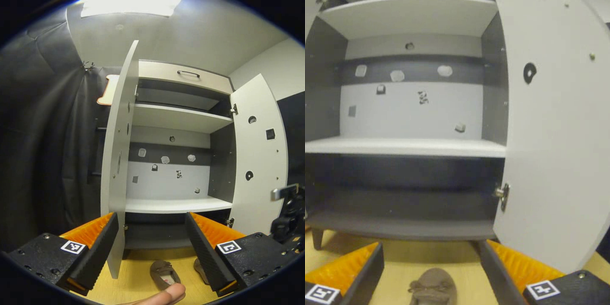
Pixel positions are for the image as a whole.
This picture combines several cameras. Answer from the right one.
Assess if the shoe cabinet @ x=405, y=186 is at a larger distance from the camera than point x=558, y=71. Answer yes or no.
yes

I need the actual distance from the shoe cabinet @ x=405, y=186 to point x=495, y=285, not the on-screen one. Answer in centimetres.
about 54.7 centimetres

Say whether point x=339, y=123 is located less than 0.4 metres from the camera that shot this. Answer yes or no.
no

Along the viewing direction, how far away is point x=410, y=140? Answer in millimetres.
about 498 millimetres

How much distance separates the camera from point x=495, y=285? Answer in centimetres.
about 9.7 centimetres

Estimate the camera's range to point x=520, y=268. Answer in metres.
about 0.098 metres

